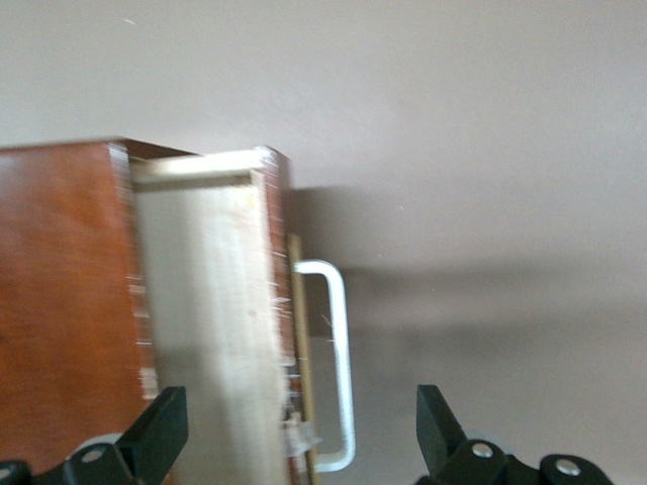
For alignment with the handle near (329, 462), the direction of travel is right.
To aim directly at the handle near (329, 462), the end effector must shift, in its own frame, down.
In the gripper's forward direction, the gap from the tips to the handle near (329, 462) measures 13 cm.
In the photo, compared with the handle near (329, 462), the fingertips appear higher.
